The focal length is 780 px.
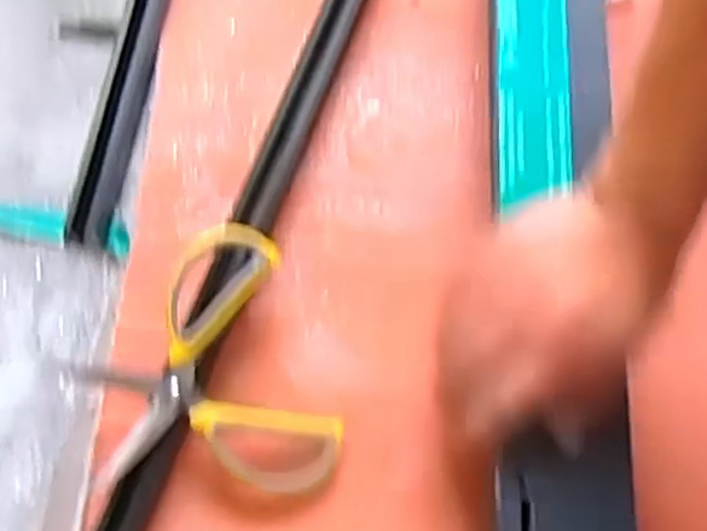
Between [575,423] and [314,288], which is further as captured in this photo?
[314,288]

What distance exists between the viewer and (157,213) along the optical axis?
0.50 meters

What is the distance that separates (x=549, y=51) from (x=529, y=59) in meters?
0.01

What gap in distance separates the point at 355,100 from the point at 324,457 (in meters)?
0.23

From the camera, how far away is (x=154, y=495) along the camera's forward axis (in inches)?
17.12

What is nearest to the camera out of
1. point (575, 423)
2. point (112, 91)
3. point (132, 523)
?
point (575, 423)

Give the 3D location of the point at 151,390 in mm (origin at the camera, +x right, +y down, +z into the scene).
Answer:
(-114, 70, 430)

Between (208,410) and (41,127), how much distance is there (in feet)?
0.79

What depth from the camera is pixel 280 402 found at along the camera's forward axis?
450mm

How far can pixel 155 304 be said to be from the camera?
47.3 cm

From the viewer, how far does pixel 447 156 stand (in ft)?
1.71

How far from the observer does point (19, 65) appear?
1.758 ft

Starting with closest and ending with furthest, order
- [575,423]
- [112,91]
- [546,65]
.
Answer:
[575,423]
[546,65]
[112,91]

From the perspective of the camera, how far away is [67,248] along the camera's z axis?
49.3 centimetres

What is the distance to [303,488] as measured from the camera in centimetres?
44.0

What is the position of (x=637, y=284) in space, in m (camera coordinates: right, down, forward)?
(0.137, 0.009, 0.386)

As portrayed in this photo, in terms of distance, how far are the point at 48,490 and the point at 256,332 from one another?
155mm

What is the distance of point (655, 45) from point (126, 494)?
0.36 metres

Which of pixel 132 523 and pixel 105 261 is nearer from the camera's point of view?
pixel 132 523

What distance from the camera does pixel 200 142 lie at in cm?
51.3

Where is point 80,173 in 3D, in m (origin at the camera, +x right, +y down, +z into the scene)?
(-0.183, -0.061, 0.510)

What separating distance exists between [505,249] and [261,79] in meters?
0.21

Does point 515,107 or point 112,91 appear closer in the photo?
point 515,107
